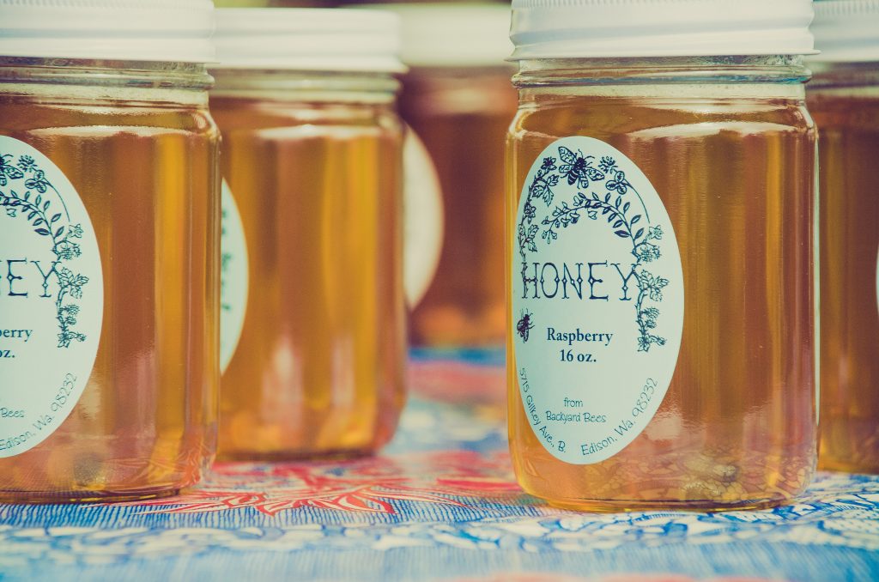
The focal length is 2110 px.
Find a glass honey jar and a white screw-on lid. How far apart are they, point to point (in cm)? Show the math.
Glass honey jar: pixel (308, 230), depth ≈ 60.0 cm
White screw-on lid: pixel (306, 39), depth ≈ 59.8 cm
Gap in the image plane ≈ 5.4 cm
Depth gap = 60.0 - 59.8 = 0.2 cm
Distance = sqrt(gap in the image plane^2 + depth gap^2) = sqrt(5.4^2 + 0.2^2) = 5.4 cm
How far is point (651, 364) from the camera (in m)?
0.521
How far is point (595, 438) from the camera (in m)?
0.524
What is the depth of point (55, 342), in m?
0.530
